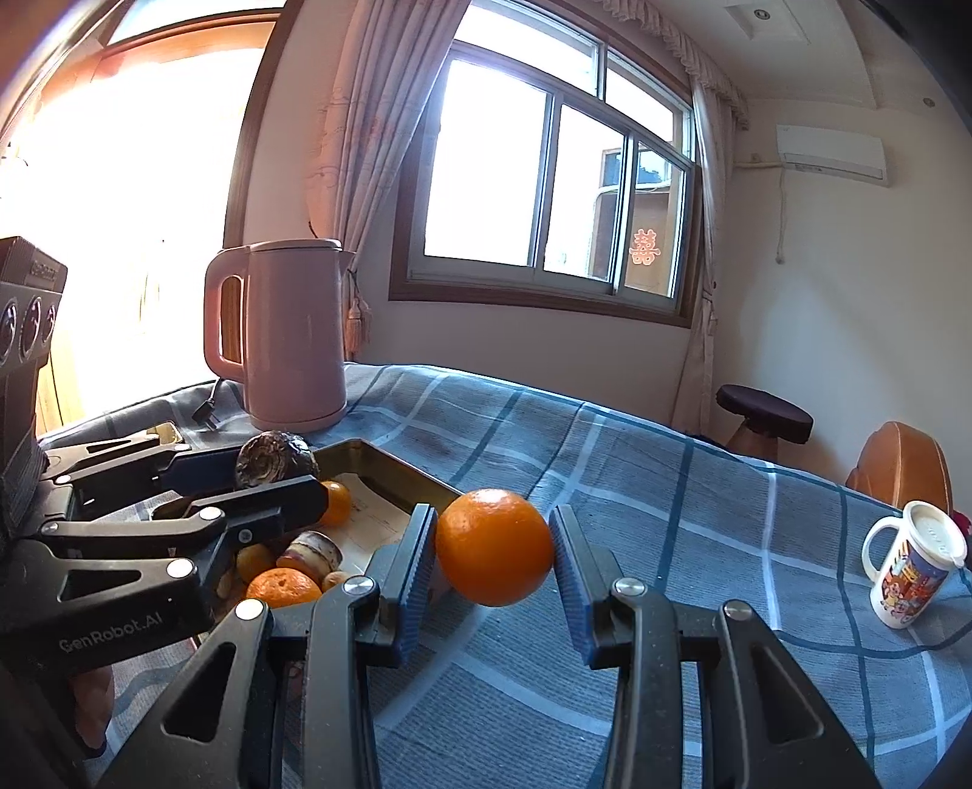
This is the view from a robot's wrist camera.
With the camera held level facing south, which way from centre lies the pink kettle, west or east? east
Scanning the image right to left, which of the pink kettle or the orange at pixel (494, 544) would the arm reach last? the pink kettle
If a flash went off at the camera, which object would its light reach last, the pink kettle or the orange at pixel (494, 544)? the pink kettle
